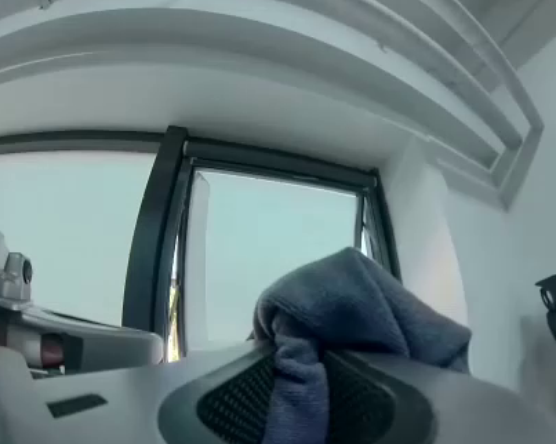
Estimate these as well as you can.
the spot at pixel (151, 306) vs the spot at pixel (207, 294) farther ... spot at pixel (207, 294)
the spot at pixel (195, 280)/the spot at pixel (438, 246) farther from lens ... spot at pixel (195, 280)
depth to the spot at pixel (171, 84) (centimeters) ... 59.4
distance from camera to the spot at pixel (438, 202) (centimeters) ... 61.4
